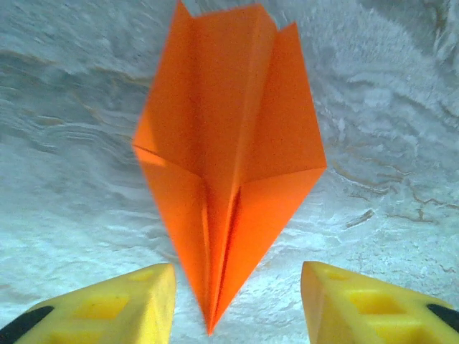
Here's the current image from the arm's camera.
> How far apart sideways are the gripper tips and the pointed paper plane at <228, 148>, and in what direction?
Approximately 0.5 centimeters to the left.
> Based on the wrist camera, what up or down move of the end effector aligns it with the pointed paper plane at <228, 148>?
Offset is 1.4 centimeters up.
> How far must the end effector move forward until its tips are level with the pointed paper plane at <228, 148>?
It's 8.3 centimeters.
